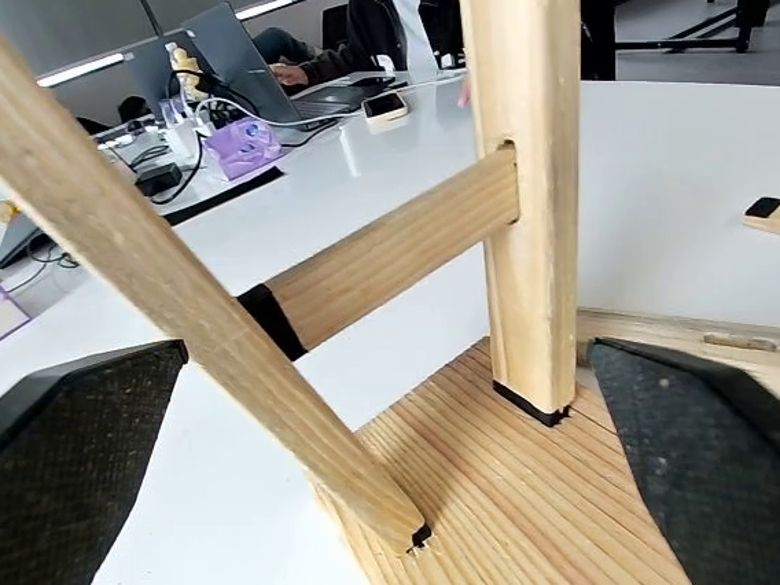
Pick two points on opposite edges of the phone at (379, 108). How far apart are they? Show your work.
Physical size ≈ 8.5 cm
Edge pixels: (364, 113), (404, 102)
Size in pixels = √((404 − 364)² + (113 − 102)²) = 41 px
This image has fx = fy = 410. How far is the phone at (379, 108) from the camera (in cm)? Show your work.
Distance = focal length × physical size / size in pixels = 410 × 8.5 / 41 = 85.0 cm
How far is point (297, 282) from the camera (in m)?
0.125
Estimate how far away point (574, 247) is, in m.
0.165
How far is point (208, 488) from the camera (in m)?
0.255
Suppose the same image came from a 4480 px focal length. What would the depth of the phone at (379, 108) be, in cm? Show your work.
Distance = focal length × physical size / size in pixels = 4480 × 8.5 / 41 = 928.8 cm
